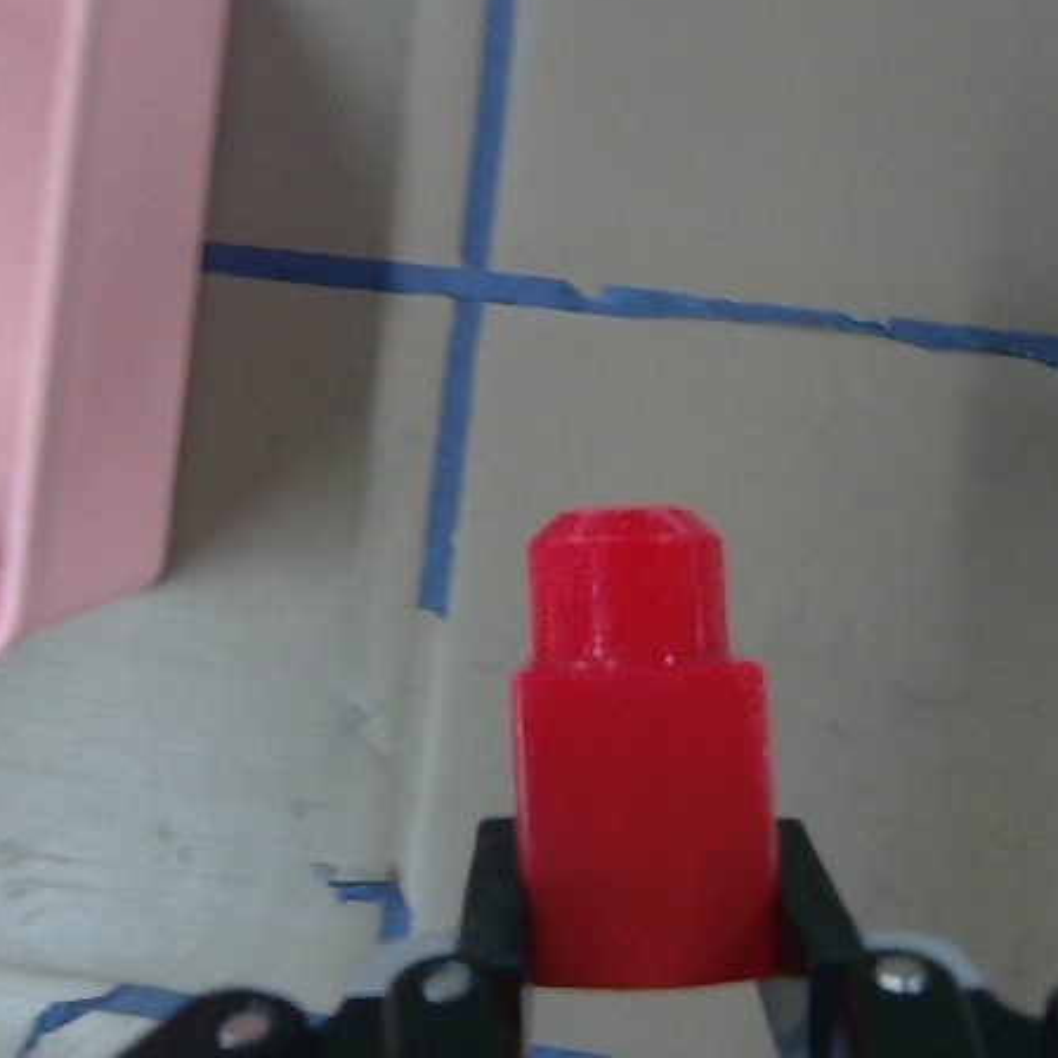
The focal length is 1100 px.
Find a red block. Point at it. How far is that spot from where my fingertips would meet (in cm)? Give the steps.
Where the fingertips would meet: at (640, 886), depth ~ 16.0 cm
Red block: at (641, 799), depth ~ 13.9 cm
Forward = object depth - fingertip depth = 13.9 - 16.0 = -2.1 cm
Right of the fingertips ~ -0.1 cm
Down from the fingertips ~ -1.9 cm
Total distance = sqrt(forward**2 + right**2 + down**2) = sqrt((-2.1)**2 + (-0.1)**2 + (-1.9)**2) = 2.8 cm
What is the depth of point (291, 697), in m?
0.35
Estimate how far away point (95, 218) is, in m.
0.27
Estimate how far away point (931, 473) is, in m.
0.34
